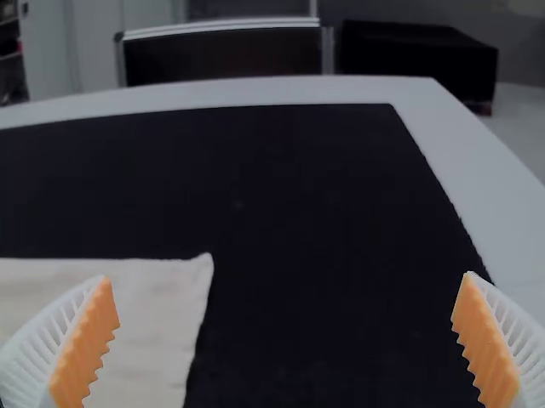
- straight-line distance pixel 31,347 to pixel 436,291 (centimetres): 37
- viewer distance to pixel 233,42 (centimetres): 155
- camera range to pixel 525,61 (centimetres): 370
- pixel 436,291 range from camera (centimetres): 40
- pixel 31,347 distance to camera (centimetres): 9
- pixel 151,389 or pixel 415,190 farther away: pixel 415,190
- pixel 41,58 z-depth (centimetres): 316
